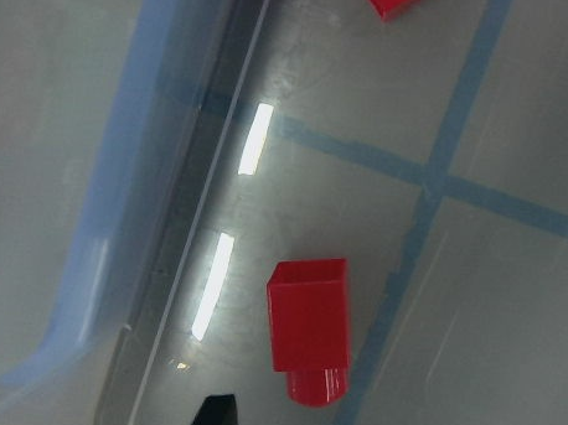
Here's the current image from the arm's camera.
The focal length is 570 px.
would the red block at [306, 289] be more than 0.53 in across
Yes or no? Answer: yes
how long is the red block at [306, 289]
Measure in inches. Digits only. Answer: 2
